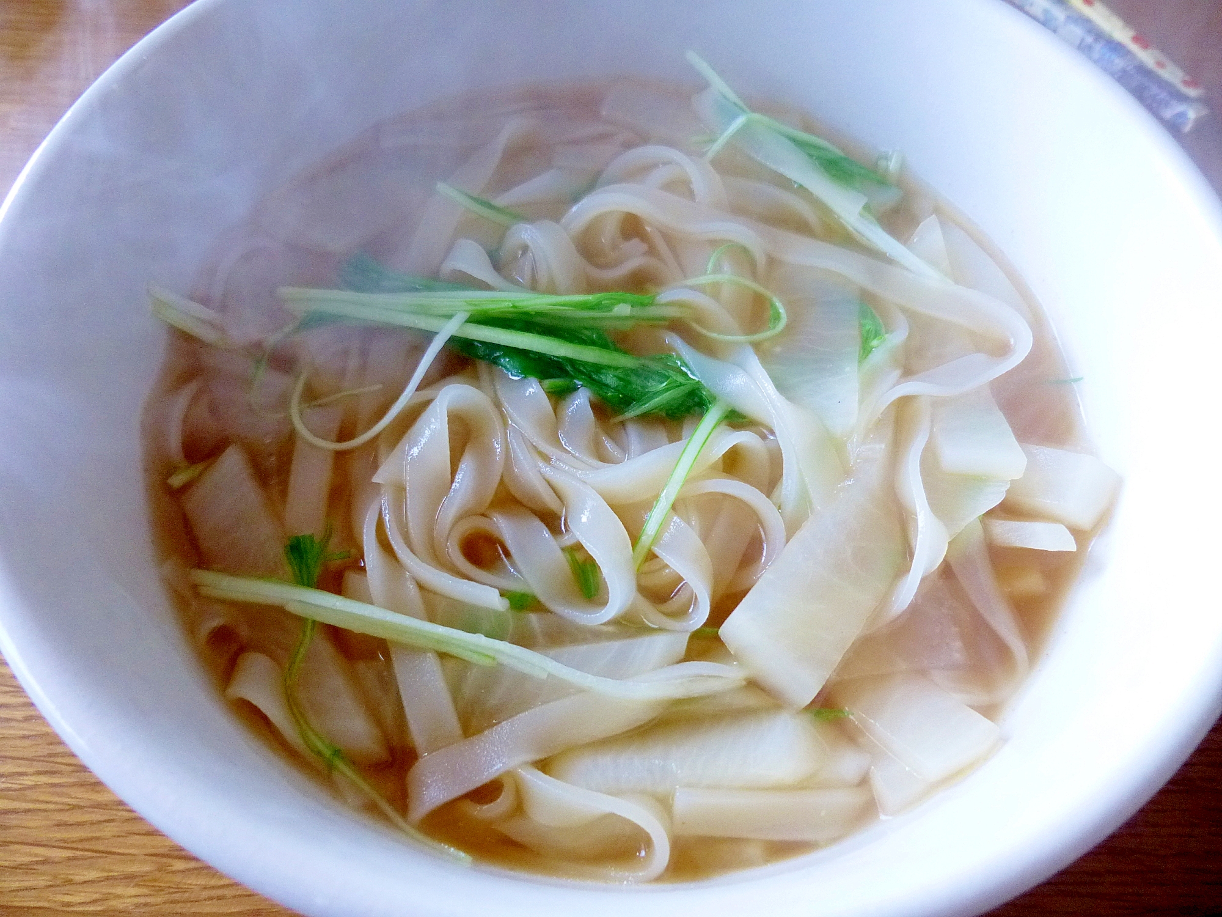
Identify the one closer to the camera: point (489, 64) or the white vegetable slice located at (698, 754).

The white vegetable slice located at (698, 754)

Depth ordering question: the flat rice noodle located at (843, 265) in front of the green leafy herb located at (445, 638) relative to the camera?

Nope

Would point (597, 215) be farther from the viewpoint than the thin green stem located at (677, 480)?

Yep

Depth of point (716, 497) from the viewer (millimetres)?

191 millimetres

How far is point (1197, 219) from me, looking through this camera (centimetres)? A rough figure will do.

17 centimetres

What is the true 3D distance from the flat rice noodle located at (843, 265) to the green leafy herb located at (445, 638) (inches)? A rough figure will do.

4 inches

